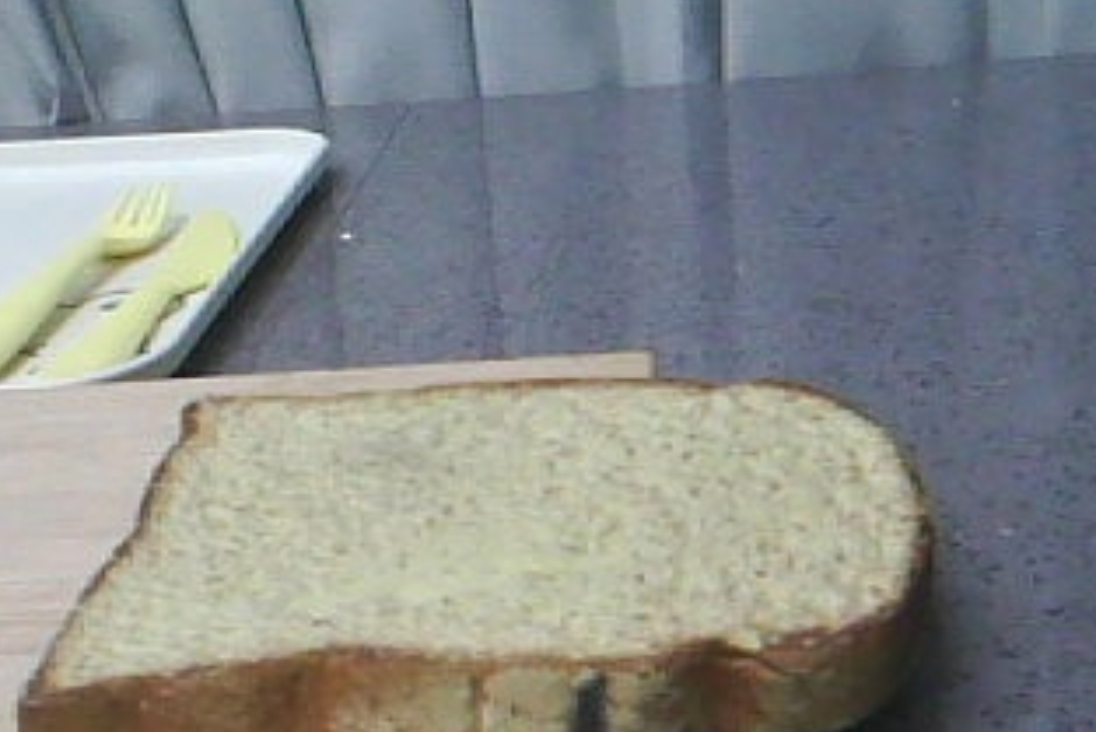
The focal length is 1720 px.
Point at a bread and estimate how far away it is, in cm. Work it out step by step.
Pixel: (358, 576)
Endpoints: (79, 599), (928, 554)
Size in the image = √((928 - 79)² + (599 - 554)²) = 850 px
True size ≈ 14.0 cm
Distance = focal length × true size / size in the image = 1720 × 14.0 / 850 = 28.3 cm
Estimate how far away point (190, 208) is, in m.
0.619
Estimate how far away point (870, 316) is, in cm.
47.1
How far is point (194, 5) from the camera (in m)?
0.761
